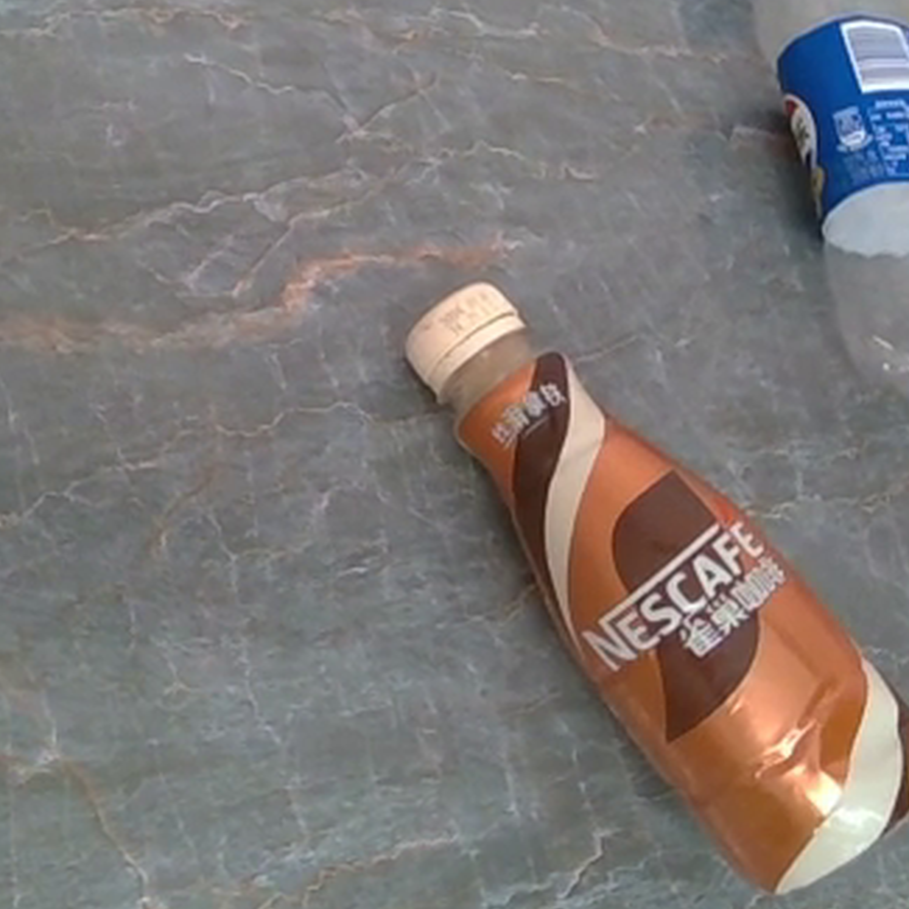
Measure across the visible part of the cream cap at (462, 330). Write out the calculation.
Real span ≈ 3.2 cm
Endpoints: (414, 370), (502, 297)
Apparent span = √((502 − 414)² + (370 − 297)²) = 114 px
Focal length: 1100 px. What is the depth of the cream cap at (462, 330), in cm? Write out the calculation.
Distance from the camera = focal length × real span ÷ apparent span = 1100 × 3.2 ÷ 114 = 30.9 cm
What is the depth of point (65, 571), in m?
0.26
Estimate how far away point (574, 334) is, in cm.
35.3
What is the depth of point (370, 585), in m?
0.28
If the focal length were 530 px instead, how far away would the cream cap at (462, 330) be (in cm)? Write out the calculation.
Distance from the camera = focal length × real span ÷ apparent span = 530 × 3.2 ÷ 114 = 14.9 cm
